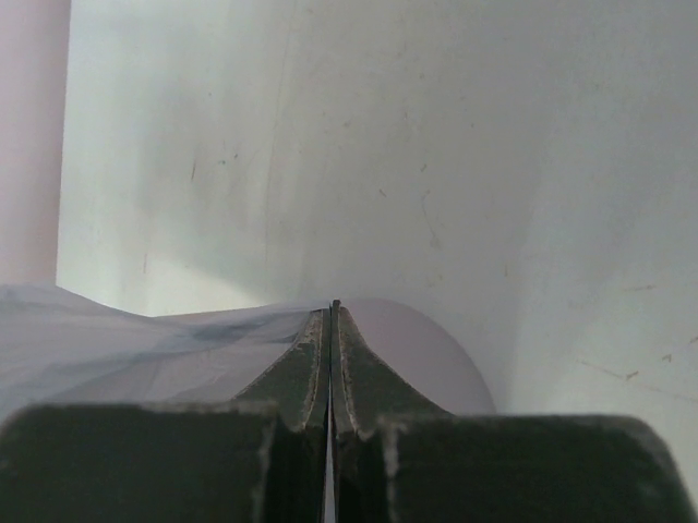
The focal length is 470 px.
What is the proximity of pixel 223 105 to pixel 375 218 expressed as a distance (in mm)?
208

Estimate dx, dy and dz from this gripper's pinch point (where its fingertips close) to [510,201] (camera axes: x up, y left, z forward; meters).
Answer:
(0.054, -0.106, 0.144)

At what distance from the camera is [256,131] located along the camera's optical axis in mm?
423

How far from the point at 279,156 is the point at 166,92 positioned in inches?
7.58

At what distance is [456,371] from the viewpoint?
12.63 inches

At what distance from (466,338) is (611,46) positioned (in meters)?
0.190

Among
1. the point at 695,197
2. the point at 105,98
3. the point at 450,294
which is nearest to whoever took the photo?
the point at 695,197

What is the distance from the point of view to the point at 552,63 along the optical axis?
274 mm

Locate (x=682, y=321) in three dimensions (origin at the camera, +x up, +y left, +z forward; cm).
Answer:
(-3.1, -17.2, 24.5)

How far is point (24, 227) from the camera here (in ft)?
2.332

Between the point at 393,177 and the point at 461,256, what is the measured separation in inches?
3.04

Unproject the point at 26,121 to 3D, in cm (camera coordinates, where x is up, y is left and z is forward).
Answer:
(20.6, 47.6, 67.3)

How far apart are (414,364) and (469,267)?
0.081m

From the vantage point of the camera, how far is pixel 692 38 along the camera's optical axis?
0.236m

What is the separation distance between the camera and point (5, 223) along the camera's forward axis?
68.9cm

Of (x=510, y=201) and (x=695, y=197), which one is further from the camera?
(x=510, y=201)

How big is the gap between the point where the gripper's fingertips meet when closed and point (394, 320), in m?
0.205

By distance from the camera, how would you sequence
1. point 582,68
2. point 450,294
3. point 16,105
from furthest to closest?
1. point 16,105
2. point 450,294
3. point 582,68

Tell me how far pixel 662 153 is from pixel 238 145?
33.4 centimetres

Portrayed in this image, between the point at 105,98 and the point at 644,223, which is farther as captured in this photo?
the point at 105,98

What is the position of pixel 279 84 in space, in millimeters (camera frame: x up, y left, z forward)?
(153, 60, 404)

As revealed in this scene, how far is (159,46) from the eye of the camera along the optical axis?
1.662 ft

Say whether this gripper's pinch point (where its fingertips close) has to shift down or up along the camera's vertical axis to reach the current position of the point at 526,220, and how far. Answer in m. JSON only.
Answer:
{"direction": "up", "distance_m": 0.042}

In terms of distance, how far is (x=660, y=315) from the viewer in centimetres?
25.1

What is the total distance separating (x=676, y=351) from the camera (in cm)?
24.7

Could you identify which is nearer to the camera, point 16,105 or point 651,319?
point 651,319

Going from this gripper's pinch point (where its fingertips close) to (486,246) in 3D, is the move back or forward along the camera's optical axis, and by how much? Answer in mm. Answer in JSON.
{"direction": "forward", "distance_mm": 155}
